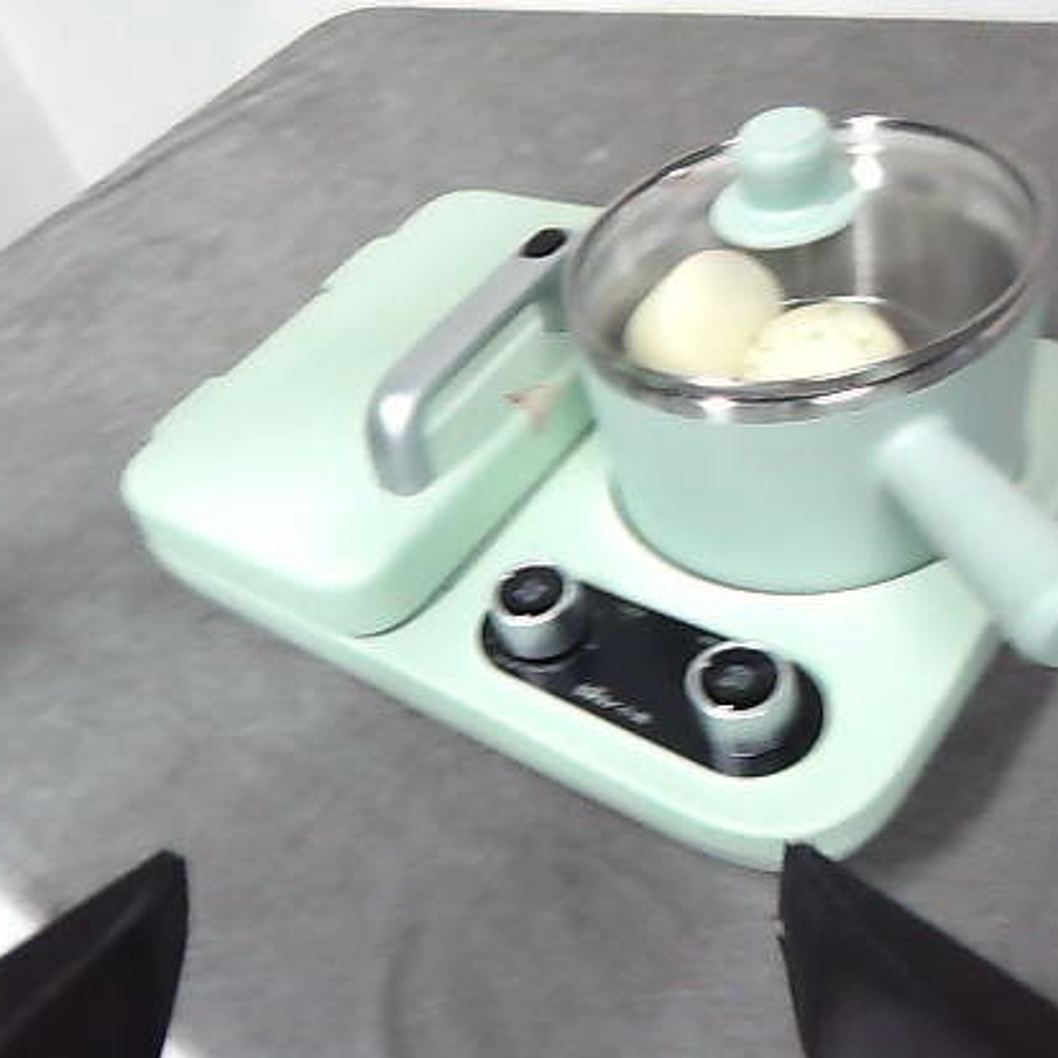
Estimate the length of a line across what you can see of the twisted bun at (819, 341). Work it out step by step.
Actual size ≈ 5.1 cm
Edges: (747, 352), (893, 331)
Size in pixels = √((893 − 747)² + (352 − 331)²) = 148 px
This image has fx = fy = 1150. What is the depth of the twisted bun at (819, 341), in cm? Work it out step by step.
Depth = focal length × actual size / size in pixels = 1150 × 5.1 / 148 = 39.6 cm
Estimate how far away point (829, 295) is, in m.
0.434
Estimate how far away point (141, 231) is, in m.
0.882
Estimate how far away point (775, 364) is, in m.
0.406
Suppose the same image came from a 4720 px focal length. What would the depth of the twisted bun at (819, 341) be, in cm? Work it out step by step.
Depth = focal length × actual size / size in pixels = 4720 × 5.1 / 148 = 162.6 cm
